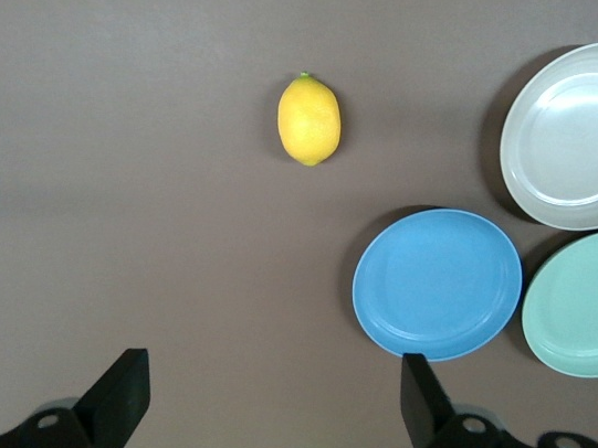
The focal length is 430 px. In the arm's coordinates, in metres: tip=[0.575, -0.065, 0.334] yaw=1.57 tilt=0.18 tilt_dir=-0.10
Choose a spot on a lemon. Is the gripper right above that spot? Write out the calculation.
Lemon: at (308, 121)
Spot straight below the gripper: (298, 186)
Error right in the image ≈ 0.013 m
Error up in the image ≈ 0.077 m
Image right, in the arm's axes = (cos(yaw), sin(yaw)) = (cos(1.57), sin(1.57)) = (0.001, 1.000)
Image up, in the arm's axes = (-sin(yaw), cos(yaw)) = (-1.000, 0.001)
Move = error right × image right + error up × image up = 0.013 × (0.001, 1.000) + 0.077 × (-1.000, 0.001) = (-0.077, 0.013) m
Goal = tip + move = (0.575, -0.065) + (-0.077, 0.013) = (0.498, -0.052) m
Length of the move = √((-0.077)² + 0.013²) = 0.078 m
Lined up (within 0.02 m)? 0.078 ≥ 0.02, so no
